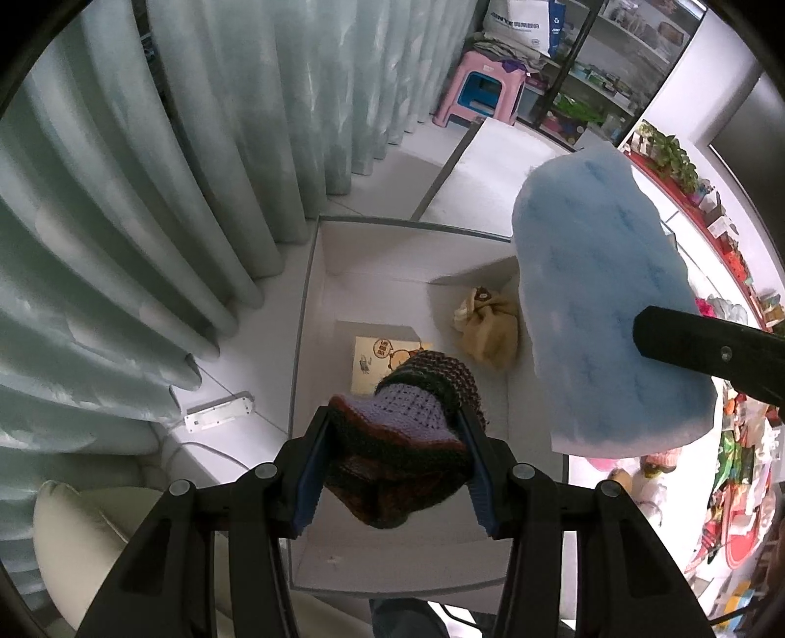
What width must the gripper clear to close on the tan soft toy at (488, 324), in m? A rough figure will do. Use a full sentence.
The breadth of the tan soft toy at (488, 324) is about 0.07m.
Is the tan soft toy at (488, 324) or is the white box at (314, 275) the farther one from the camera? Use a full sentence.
Checking the tan soft toy at (488, 324) against the white box at (314, 275), the farther from the camera turns out to be the tan soft toy.
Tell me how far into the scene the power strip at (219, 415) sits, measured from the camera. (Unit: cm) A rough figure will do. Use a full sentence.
The depth of the power strip at (219, 415) is 73cm.
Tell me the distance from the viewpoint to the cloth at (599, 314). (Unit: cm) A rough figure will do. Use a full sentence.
From the lens, the cloth at (599, 314) is about 10cm away.
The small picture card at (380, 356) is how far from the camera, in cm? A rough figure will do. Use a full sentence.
From the lens, the small picture card at (380, 356) is about 27cm away.
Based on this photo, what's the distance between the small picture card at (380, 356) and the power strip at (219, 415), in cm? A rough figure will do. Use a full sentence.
The vector from the small picture card at (380, 356) to the power strip at (219, 415) has a length of 70cm.
